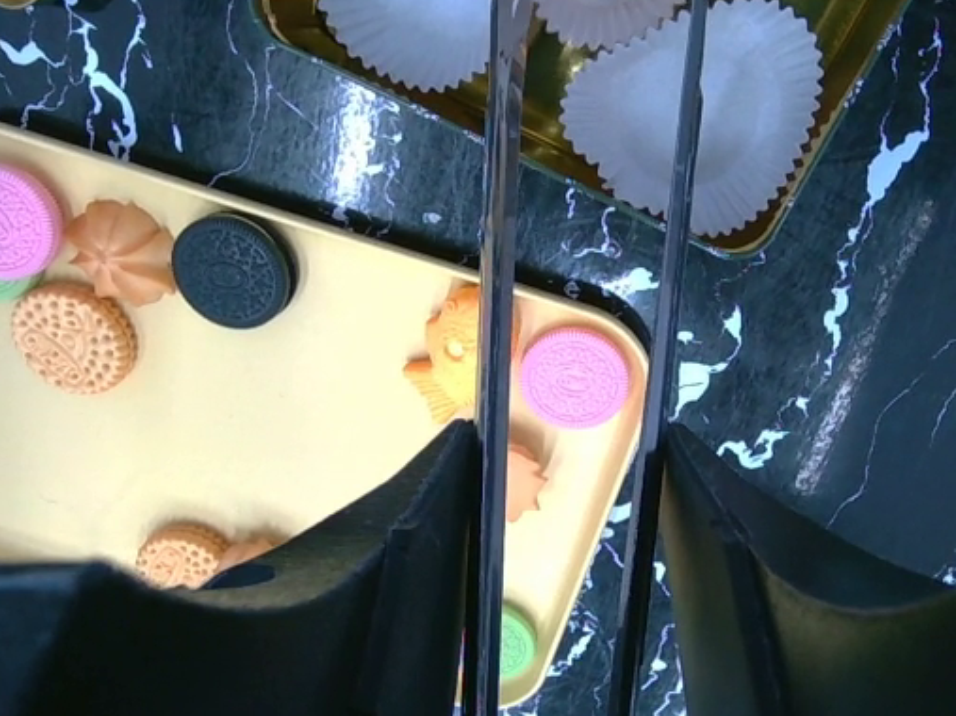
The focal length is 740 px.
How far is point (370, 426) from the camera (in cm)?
31.9
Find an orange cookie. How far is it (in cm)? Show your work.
Pixel: (74, 338)
Endpoints: (18, 306), (128, 370)
Size in pixels = √((128 - 18)² + (370 - 306)²) = 127 px
Real size ≈ 4.9 cm
Distance from the camera = focal length × real size / size in pixels = 740 × 4.9 / 127 = 28.6 cm
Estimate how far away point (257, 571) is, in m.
0.08
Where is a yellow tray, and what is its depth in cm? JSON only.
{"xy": [238, 432], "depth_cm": 32.6}
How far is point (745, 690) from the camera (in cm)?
7.6
